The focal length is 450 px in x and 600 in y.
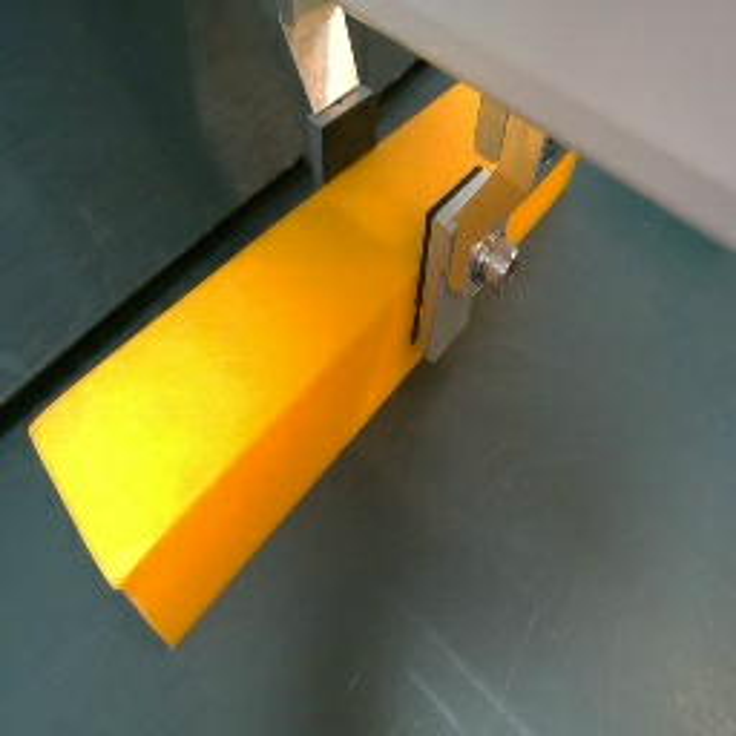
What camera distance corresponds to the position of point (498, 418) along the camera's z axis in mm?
143

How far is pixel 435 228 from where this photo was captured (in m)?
0.105

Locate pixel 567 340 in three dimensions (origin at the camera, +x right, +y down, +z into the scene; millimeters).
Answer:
(74, -8, 159)

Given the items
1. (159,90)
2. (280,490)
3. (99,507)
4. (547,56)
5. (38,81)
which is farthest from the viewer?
(159,90)

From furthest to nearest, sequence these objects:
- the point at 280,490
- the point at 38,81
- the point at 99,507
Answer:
the point at 38,81 → the point at 280,490 → the point at 99,507

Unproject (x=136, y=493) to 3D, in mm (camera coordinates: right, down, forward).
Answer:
(-43, 18, 86)

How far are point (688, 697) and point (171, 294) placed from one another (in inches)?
6.94

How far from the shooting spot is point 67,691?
10.5cm

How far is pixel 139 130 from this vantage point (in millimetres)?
150

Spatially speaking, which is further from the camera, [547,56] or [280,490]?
[280,490]

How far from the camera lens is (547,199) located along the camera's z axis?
0.183 m

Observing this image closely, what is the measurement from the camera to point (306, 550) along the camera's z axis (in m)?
0.122

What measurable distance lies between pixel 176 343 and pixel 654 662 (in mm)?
131

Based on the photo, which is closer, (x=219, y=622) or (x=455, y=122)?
(x=219, y=622)

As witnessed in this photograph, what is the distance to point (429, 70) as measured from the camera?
0.243 meters

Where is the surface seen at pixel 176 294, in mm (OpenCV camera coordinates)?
(-66, -21, 162)

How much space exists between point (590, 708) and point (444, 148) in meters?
0.124

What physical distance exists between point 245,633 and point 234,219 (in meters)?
0.120

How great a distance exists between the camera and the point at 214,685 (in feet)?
0.349

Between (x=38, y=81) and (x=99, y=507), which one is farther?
(x=38, y=81)

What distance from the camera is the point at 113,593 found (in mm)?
115

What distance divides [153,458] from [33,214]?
0.085m

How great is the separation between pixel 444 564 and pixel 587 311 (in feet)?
0.308
